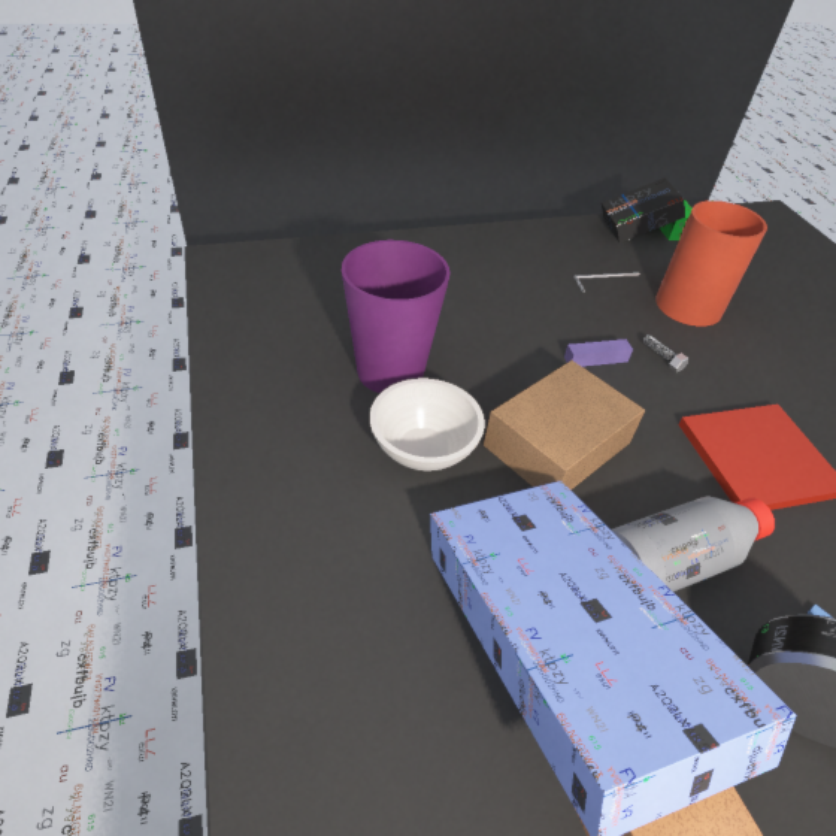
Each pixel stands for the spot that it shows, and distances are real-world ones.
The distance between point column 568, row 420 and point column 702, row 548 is 0.139 metres.
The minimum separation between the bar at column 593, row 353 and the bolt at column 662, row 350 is 0.026 metres.
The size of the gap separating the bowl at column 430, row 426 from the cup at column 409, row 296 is 0.017 metres.
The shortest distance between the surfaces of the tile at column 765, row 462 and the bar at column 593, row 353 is 0.088 metres.
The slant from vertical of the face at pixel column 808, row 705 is 0 degrees.
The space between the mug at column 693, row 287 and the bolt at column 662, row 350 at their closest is 0.059 metres.
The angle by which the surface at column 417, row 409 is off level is 53 degrees.
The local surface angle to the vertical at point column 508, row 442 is 0 degrees.
